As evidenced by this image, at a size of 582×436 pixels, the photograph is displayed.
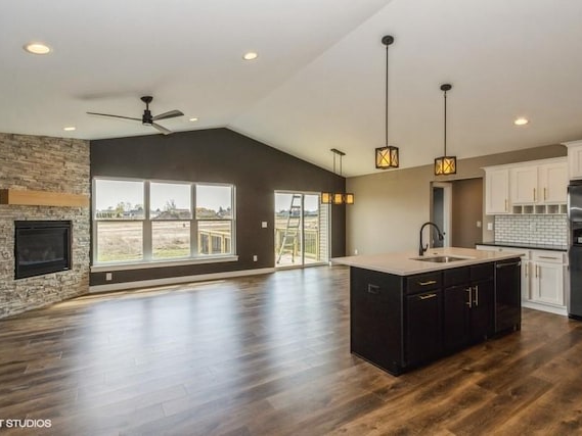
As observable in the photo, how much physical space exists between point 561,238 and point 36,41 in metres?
6.73

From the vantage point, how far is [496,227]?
606cm

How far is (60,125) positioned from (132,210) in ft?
7.20

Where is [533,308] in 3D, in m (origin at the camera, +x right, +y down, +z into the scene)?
(3.54, 1.33, 5.06)

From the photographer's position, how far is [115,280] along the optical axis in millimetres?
6347

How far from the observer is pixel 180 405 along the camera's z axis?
2.52 m

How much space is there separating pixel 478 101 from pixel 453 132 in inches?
40.7

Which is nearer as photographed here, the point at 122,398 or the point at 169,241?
the point at 122,398

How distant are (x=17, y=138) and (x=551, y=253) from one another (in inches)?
305

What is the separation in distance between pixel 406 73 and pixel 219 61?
2.30 meters

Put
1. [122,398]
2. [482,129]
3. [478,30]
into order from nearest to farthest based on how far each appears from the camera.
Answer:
[122,398] → [478,30] → [482,129]

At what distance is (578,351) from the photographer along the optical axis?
348 cm

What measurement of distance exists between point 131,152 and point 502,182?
6.52m

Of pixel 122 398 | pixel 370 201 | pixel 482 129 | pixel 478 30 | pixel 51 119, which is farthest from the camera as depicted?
pixel 370 201

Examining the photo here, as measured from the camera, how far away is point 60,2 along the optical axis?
197cm

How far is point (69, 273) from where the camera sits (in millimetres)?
5756

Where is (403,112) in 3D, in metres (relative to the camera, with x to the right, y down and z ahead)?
(1.72, -1.61, 5.29)

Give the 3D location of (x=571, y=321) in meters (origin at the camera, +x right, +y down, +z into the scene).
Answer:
(3.62, 1.33, 4.47)

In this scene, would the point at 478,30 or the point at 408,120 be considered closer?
the point at 478,30

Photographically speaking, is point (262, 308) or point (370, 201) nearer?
point (262, 308)

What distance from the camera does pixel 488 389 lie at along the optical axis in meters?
2.75

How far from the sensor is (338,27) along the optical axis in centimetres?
335

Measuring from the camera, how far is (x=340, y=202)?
7584 mm
